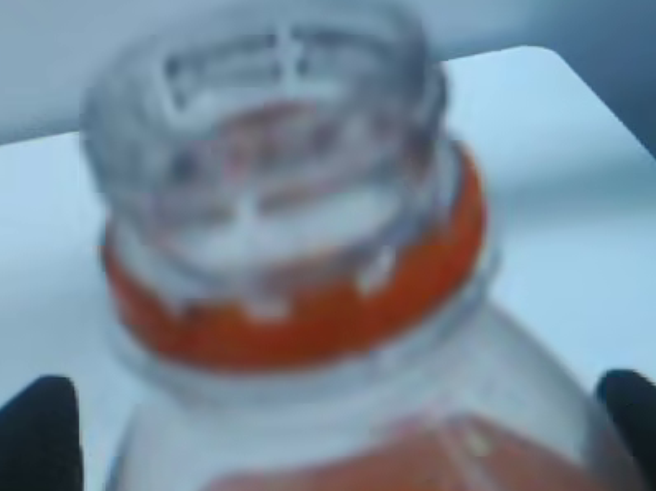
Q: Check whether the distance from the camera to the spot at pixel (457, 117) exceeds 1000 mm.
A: No.
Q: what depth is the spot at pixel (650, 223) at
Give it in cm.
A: 38.8 cm.
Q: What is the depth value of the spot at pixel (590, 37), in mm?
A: 583 mm.
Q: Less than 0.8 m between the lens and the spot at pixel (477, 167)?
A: Yes.
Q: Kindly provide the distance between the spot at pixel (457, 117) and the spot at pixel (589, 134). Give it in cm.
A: 8.2 cm.
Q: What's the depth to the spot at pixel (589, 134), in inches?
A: 18.1 in.
